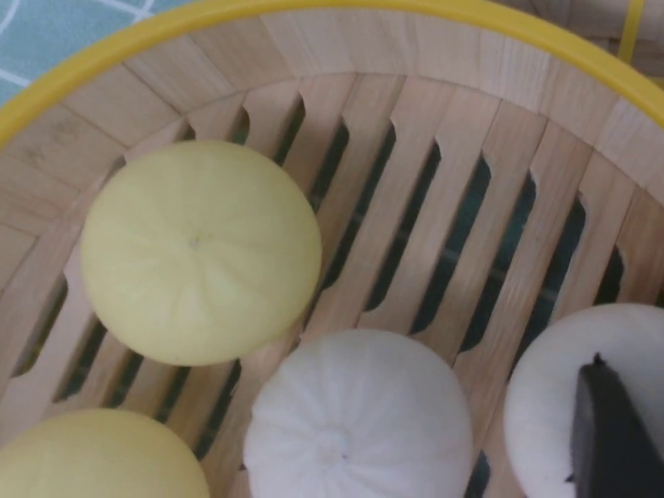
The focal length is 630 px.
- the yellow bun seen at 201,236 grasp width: 5.4cm
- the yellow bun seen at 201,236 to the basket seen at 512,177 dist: 8.4cm
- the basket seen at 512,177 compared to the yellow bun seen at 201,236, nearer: the yellow bun
